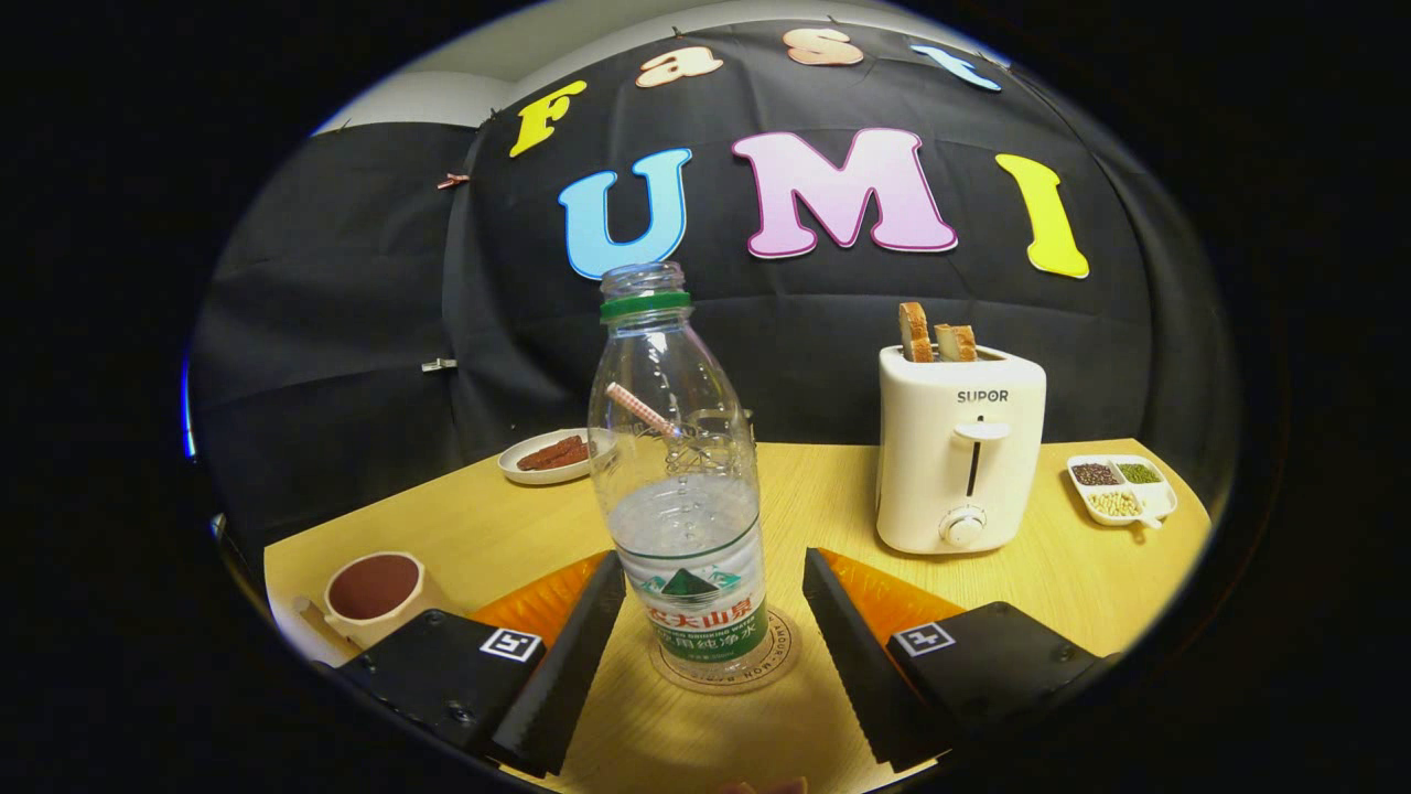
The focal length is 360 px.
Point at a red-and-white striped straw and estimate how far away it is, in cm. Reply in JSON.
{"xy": [624, 398], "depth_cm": 10.0}
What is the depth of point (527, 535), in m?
0.329
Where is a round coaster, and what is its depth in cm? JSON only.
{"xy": [736, 682], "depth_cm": 12.9}
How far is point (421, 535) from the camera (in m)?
0.316
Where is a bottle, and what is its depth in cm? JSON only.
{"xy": [668, 428], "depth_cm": 10.1}
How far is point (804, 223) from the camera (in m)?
0.469
